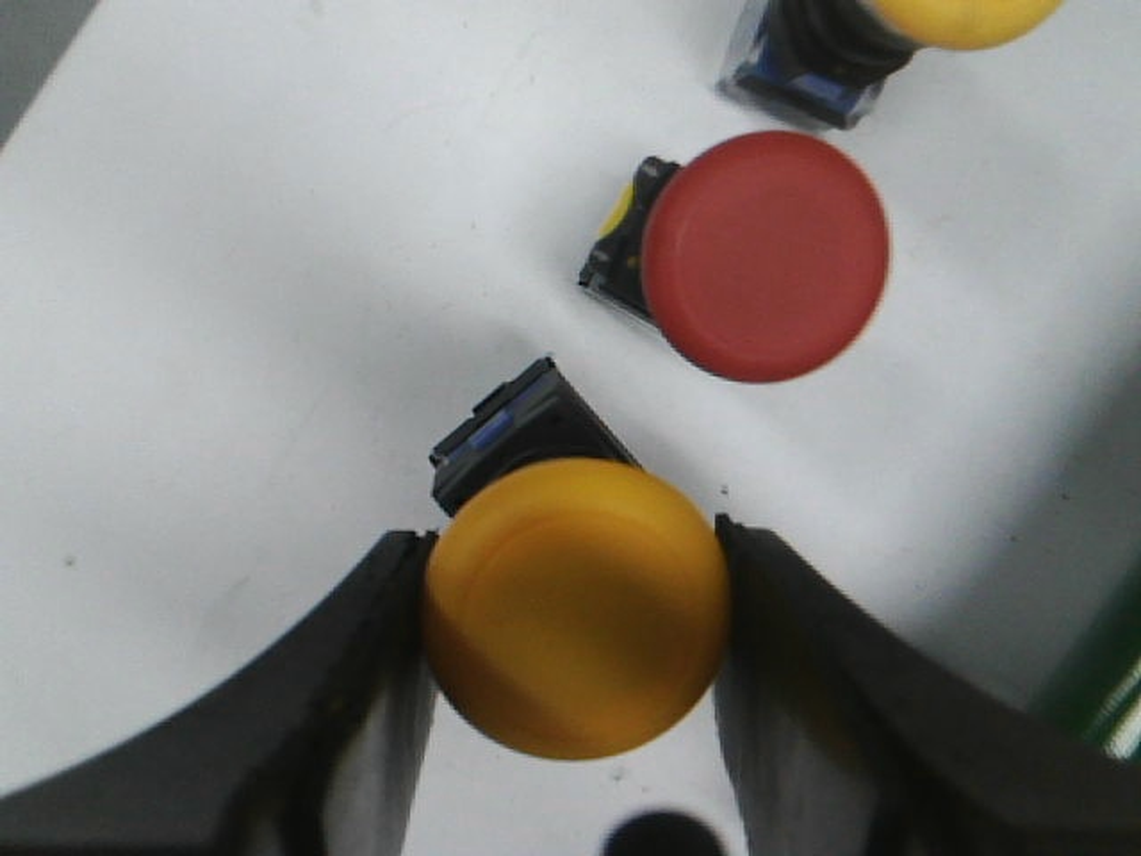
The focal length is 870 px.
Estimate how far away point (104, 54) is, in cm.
18.6
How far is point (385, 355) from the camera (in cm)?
20.1
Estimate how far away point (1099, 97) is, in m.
0.211
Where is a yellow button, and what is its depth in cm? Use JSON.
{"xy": [574, 617], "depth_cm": 10.9}
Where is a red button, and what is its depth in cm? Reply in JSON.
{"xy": [763, 252], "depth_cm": 13.0}
